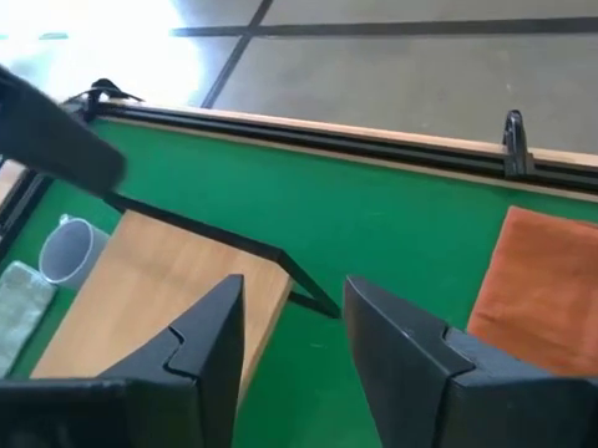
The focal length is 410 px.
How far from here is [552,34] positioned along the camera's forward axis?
1542 mm

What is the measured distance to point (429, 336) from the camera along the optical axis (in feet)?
0.24

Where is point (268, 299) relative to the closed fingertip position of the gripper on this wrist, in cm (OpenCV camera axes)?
(-2.5, 3.8, 19.4)

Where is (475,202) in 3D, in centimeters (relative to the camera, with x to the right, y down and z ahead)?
(18.3, -2.3, 44.1)

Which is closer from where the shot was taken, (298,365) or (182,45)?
(298,365)

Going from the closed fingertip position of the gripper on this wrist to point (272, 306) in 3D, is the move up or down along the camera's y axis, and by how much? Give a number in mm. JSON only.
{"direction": "down", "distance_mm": 42}

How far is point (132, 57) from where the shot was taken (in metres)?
2.54

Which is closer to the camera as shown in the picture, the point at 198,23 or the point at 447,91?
the point at 447,91

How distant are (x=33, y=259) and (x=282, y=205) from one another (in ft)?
1.44

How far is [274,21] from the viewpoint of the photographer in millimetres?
2167

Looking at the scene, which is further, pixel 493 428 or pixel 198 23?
pixel 198 23

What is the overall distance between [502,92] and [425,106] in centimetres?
25.8

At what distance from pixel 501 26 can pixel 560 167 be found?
1.51 meters

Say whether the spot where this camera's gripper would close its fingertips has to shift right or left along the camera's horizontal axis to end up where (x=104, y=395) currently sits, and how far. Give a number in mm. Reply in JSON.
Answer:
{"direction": "left", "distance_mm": 18}

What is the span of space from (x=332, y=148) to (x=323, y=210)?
0.286 feet

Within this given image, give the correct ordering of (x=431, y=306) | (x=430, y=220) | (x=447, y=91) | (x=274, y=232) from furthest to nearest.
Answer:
(x=447, y=91) → (x=274, y=232) → (x=430, y=220) → (x=431, y=306)

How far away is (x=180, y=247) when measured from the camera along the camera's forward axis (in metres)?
0.35

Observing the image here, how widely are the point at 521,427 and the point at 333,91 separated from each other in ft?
6.04

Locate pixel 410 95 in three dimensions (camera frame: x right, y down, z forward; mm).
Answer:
(433, -505, 1631)

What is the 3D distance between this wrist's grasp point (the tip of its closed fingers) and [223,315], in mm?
36

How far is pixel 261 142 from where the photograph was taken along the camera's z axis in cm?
57.5

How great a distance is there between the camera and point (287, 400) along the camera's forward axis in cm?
41.2

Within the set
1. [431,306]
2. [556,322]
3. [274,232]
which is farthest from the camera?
[274,232]

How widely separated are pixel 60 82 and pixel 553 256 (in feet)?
10.56

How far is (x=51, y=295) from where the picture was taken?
0.57 m

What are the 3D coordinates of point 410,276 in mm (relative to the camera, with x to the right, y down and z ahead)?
(113, 54, 428)

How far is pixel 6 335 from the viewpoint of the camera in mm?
571
